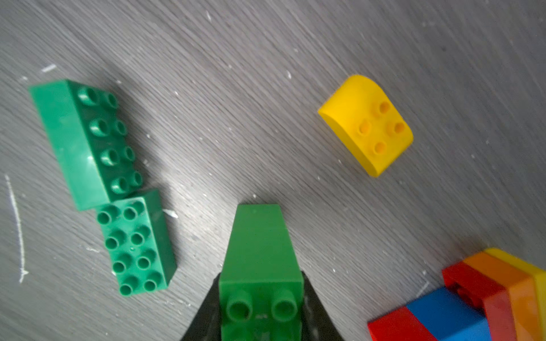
The distance between the camera and pixel (364,68) comes out to 13.2 centimetres.
Pixel (435,95) appears at a camera distance of 13.8 centimetres.
The real-world distance between the yellow dome brick at (366,127) and pixel (392,97) is approximately 4.1 centimetres.
The real-world distance between pixel (339,48) and pixel (435,95) is approximately 7.8 centimetres.
Comparing pixel (38,172) and pixel (299,304), the more distant object is pixel (38,172).
The yellow dome brick at (366,127) is at a depth of 11.8 centimetres.
Looking through the camera, pixel (392,97) is about 13.6 centimetres away.
The distance from the camera to pixel (153,281) is 12.6 centimetres.
